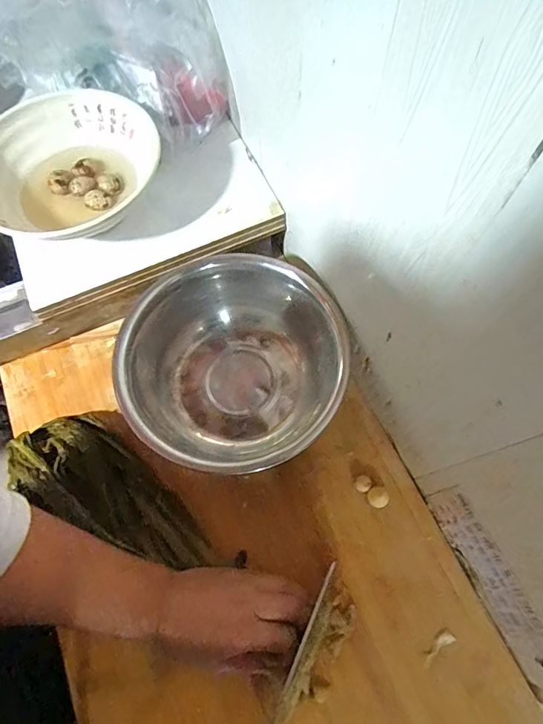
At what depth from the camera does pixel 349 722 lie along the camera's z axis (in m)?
0.386

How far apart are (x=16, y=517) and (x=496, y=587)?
38.2cm

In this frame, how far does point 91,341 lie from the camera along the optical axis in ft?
1.759

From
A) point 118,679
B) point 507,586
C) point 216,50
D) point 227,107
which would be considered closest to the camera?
point 507,586

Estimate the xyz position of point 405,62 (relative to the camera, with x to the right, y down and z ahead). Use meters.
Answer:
(0.147, -0.328, 0.467)

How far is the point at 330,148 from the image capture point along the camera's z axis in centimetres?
54.3

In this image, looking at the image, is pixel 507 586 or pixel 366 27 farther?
pixel 366 27

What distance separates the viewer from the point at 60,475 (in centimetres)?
45.0

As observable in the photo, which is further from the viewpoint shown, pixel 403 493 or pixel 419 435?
pixel 403 493

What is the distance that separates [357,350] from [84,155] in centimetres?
39.1

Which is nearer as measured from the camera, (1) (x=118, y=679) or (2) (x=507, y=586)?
(2) (x=507, y=586)

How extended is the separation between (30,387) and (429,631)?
0.510m

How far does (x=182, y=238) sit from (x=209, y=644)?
0.413 m

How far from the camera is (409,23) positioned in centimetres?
43.0

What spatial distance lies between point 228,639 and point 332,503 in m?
0.166

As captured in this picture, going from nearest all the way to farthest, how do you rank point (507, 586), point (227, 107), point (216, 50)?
1. point (507, 586)
2. point (216, 50)
3. point (227, 107)

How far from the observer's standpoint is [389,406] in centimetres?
43.5

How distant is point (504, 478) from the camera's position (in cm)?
28.7

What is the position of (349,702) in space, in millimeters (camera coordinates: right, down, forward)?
(72, 313, 391)

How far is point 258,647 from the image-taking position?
1.138 feet

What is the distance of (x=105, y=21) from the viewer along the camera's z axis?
44.0cm

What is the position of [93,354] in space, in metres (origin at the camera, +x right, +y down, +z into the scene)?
(-0.220, -0.010, 0.528)

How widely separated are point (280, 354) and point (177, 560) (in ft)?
0.825
